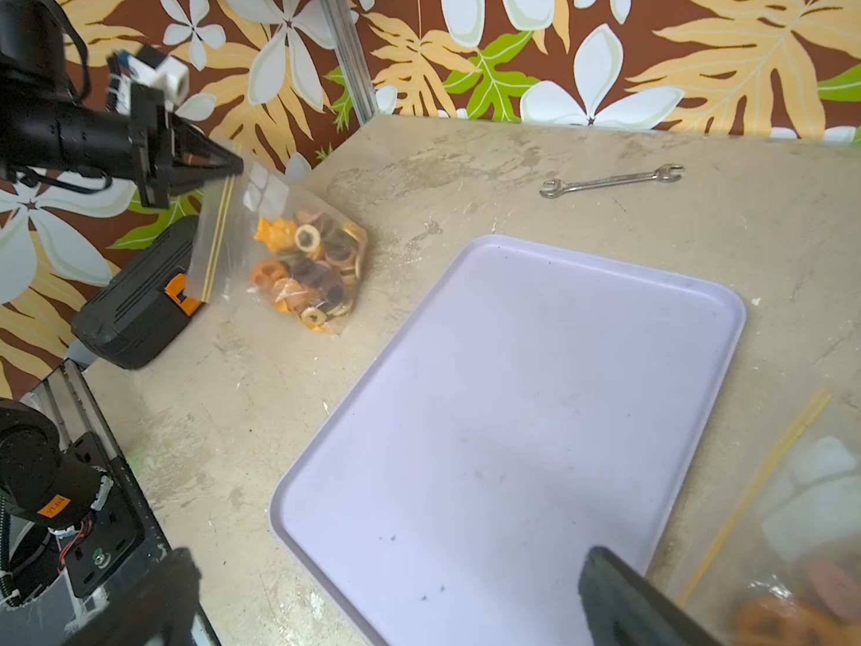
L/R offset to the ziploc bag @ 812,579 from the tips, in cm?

I'd say 24.5 centimeters to the right.

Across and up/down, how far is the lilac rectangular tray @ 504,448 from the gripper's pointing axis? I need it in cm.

To center the lilac rectangular tray @ 504,448 on the tool axis, the gripper moves 9.6 centimeters to the right and 12.9 centimeters down.

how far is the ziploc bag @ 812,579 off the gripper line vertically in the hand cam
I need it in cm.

The ziploc bag @ 812,579 is 12.6 centimeters down.

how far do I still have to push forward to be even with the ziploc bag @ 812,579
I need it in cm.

Around 8.7 centimeters to go.

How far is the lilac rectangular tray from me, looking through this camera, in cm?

Its depth is about 32.8 centimeters.

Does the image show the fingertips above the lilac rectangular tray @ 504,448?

No.

